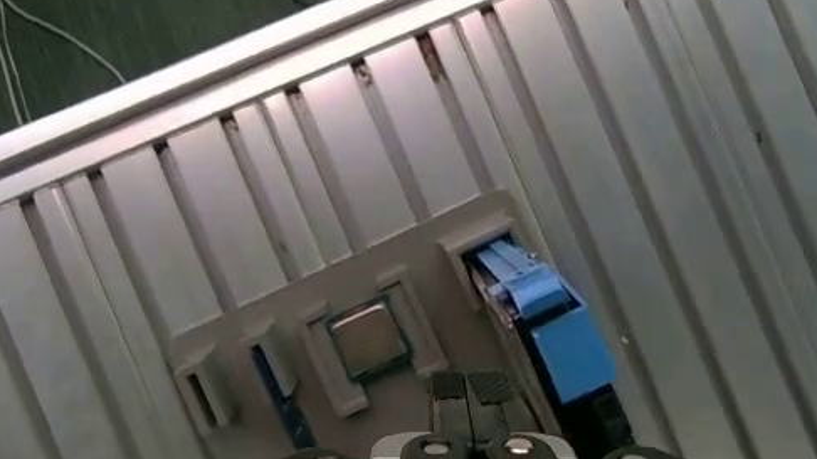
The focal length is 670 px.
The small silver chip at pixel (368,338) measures 3.4 centimetres across.
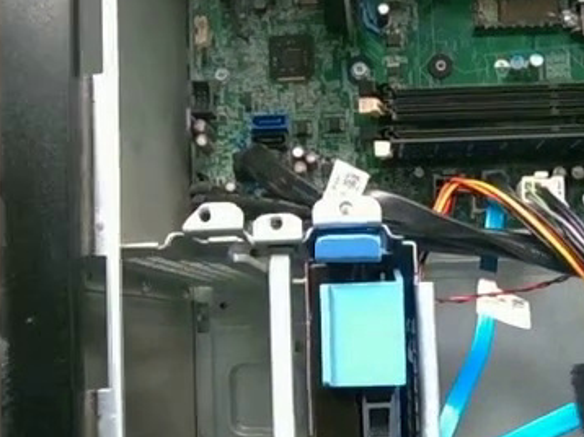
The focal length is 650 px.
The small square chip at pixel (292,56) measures 2.1 centimetres across.
